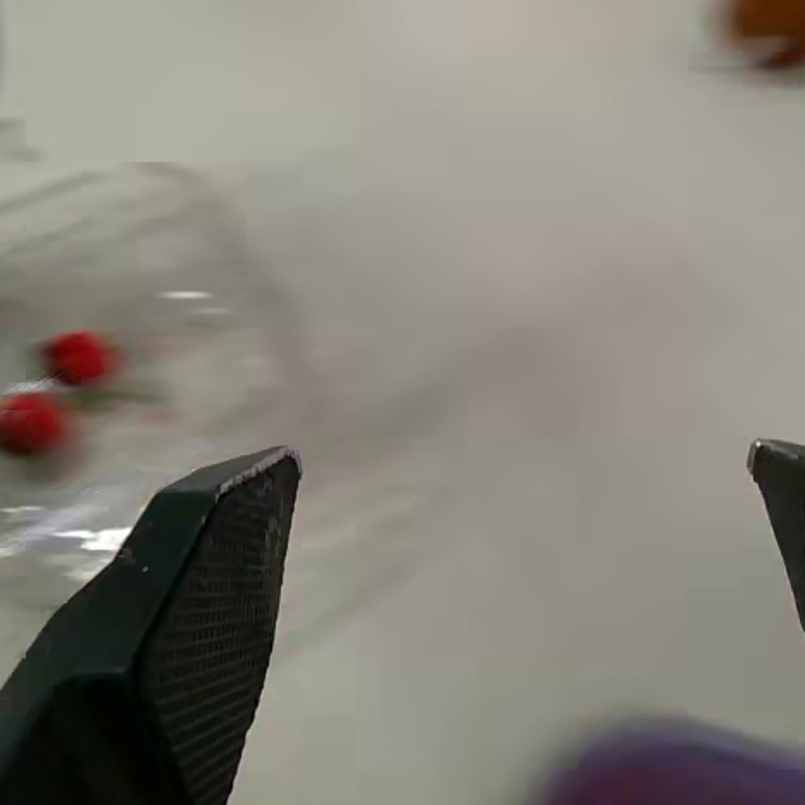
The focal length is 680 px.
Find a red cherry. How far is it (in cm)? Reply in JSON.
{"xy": [28, 423], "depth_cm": 29.5}
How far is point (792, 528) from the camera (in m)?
0.091
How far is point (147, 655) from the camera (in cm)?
5.7
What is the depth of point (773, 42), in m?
0.439
